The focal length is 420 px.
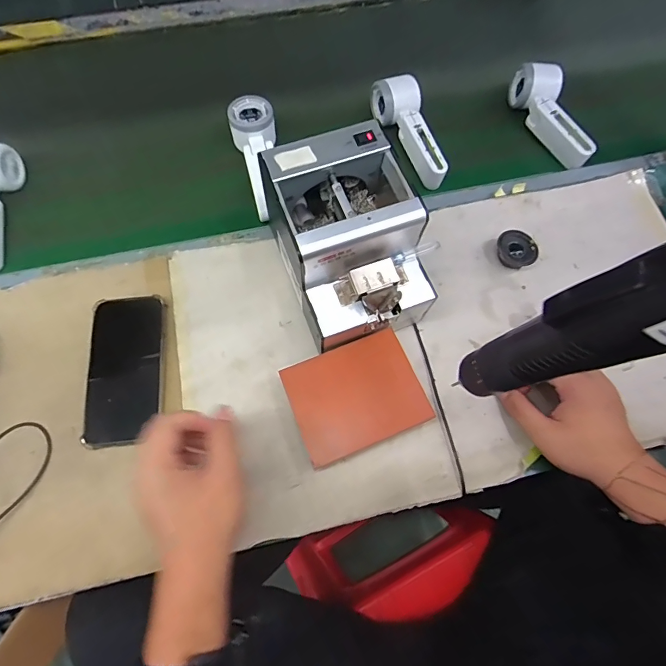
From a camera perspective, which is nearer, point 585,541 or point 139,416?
point 139,416

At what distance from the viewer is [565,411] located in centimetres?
42.4

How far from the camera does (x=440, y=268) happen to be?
20.45 inches

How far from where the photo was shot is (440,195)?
0.568 meters

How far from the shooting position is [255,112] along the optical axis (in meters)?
0.549

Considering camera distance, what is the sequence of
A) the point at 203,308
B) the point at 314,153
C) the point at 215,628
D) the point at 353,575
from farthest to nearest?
the point at 353,575 → the point at 203,308 → the point at 314,153 → the point at 215,628

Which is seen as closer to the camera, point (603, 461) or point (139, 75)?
point (603, 461)

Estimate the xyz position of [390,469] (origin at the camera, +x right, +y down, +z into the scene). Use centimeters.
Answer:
(5.9, 14.0, 45.0)

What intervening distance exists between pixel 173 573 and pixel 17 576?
0.658ft

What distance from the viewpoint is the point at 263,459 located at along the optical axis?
450 millimetres

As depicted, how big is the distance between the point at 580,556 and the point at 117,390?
55.1cm

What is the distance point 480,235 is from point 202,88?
567 mm

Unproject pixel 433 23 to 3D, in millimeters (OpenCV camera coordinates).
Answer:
(188, -579, 757)

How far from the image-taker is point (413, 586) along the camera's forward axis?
0.588 meters

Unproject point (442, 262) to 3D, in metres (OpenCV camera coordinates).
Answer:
(0.135, -0.089, 0.522)

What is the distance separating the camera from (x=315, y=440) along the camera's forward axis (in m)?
0.417

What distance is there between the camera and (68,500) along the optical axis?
1.431ft

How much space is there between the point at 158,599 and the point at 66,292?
351 millimetres

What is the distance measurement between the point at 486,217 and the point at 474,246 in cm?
4.3

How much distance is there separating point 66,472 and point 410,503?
0.352m

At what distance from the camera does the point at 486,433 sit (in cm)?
46.0

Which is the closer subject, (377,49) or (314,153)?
(314,153)

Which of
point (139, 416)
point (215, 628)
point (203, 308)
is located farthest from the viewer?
point (203, 308)
